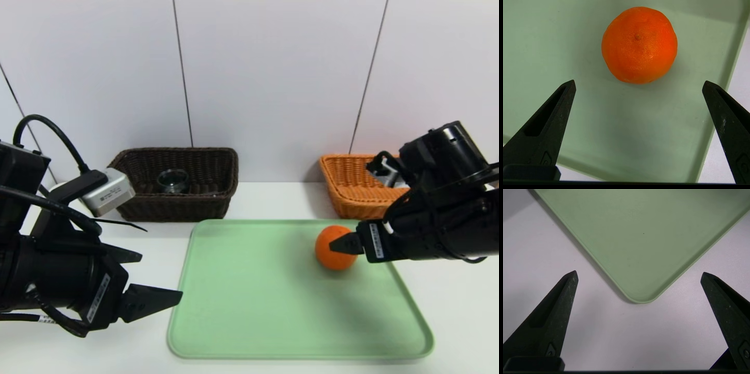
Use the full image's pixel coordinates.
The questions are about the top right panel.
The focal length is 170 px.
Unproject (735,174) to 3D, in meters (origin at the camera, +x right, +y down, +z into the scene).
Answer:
(0.053, 0.039, 0.080)

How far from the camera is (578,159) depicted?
0.226 metres

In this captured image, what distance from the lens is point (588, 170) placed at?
0.730 ft

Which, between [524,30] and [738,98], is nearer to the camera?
[738,98]

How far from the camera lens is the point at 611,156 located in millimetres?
220

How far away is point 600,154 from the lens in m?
0.222

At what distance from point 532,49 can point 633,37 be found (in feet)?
0.538

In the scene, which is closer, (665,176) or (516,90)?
(665,176)

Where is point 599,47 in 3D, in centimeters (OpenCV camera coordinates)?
(-3.4, -5.8, 21.5)

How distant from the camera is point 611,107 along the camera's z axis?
0.711 ft

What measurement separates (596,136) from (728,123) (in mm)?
168

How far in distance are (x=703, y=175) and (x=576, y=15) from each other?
261 millimetres

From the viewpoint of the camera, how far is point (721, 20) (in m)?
0.195

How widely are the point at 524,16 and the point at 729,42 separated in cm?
26.7

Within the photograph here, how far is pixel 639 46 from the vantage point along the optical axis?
13.9 centimetres

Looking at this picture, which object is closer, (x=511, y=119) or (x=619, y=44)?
(x=619, y=44)

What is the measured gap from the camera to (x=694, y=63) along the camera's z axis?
201mm

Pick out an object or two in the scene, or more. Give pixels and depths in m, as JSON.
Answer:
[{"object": "mandarin", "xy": [639, 45], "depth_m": 0.138}]
